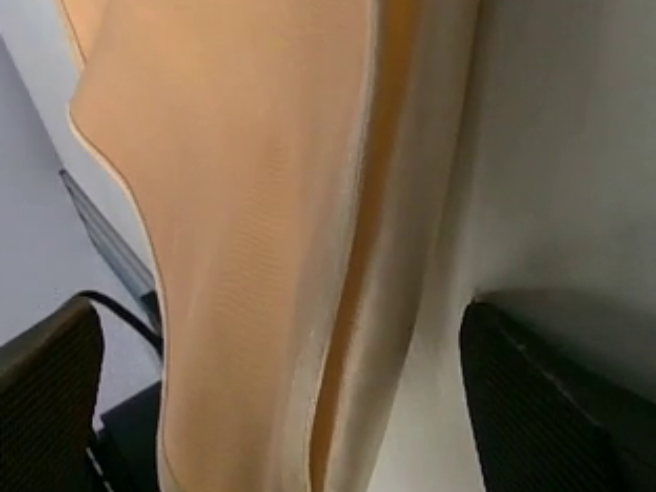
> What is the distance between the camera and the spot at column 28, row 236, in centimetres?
about 70.9 centimetres
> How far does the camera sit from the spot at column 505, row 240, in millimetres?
about 129 millimetres
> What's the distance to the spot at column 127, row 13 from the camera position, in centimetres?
about 20.7 centimetres
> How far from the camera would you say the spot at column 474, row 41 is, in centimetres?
about 11.0 centimetres
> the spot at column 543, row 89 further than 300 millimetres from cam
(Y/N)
N
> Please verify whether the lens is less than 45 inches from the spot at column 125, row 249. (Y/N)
Y
